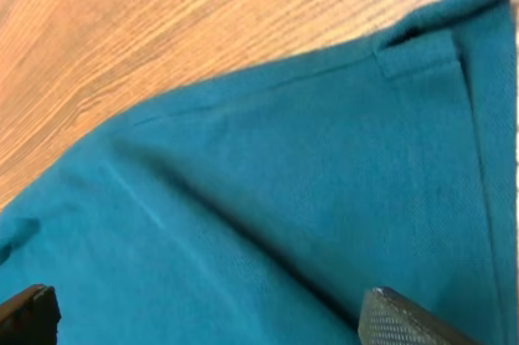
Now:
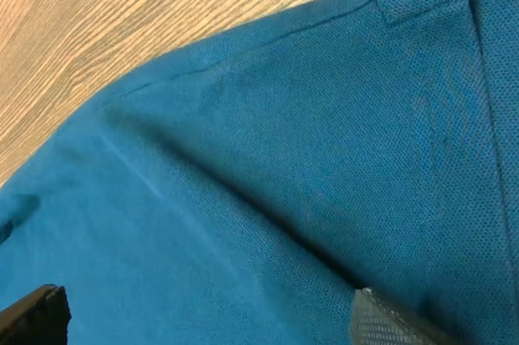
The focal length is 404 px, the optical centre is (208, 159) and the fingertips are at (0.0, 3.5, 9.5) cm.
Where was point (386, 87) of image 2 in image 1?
[384, 136]
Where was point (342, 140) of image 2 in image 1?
[341, 183]
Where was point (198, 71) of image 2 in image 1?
[204, 109]
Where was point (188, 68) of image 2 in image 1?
[194, 106]
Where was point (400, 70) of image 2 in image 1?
[397, 121]
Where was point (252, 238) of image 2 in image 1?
[253, 275]
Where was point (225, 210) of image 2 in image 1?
[227, 245]
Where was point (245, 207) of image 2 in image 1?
[246, 244]
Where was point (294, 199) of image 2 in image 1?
[294, 237]
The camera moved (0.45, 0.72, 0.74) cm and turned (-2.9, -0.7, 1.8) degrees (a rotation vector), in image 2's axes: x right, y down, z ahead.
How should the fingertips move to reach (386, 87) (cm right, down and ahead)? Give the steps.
Match in image 1: (384, 136)
Lens distortion: small
Without the rotation = (384, 136) rotated by (2.9, 0.7, -1.8) degrees = (390, 110)
Parallax in y = 110 − 87 = 23 px
Pixels from centre = 110 − 159 = -49 px
Depth = (focal length × move down − pixels from centre × move ahead) / parallax = (404 × 0.72 − (-49) × 0.74) / 23 = (290.88 − (-36.26)) / 23 = 327.14 / 23 = 14.2 cm
Right of the camera = (x − centre x) × depth / focal length = (386 − 208) × 14.2 / 404 = 6.3 cm
Down from the camera = (y − centre y) × depth / focal length = (87 − 159) × 14.2 / 404 = -2.5 cm
Offset = (right, down, depth) − fingertips = (6.3, -2.5, 14.2) − (0.0, 3.5, 9.5) = (6.3, -6.0, 4.7) cm
Is that point where the fingertips would close? no
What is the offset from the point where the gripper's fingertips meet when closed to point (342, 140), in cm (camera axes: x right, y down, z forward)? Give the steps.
Match in image 1: (341, 183)
Lens distortion: small
Without the rotation = (341, 183) rotated by (2.9, 0.7, -1.8) degrees = (347, 158)
Parallax in y = 158 − 140 = 18 px
Pixels from centre = 158 − 159 = -1 px
Depth = (focal length × move down − pixels from centre × move ahead) / parallax = (404 × 0.72 − (-1) × 0.74) / 18 = (290.88 − (-0.74)) / 18 = 291.62 / 18 = 16.2 cm
Right of the camera = (x − centre x) × depth / focal length = (342 − 208) × 16.2 / 404 = 5.4 cm
Down from the camera = (y − centre y) × depth / focal length = (140 − 159) × 16.2 / 404 = -0.8 cm
Offset = (right, down, depth) − fingertips = (5.4, -0.8, 16.2) − (0.0, 3.5, 9.5) = (5.4, -4.3, 6.7) cm
Is that point where the fingertips would close? no
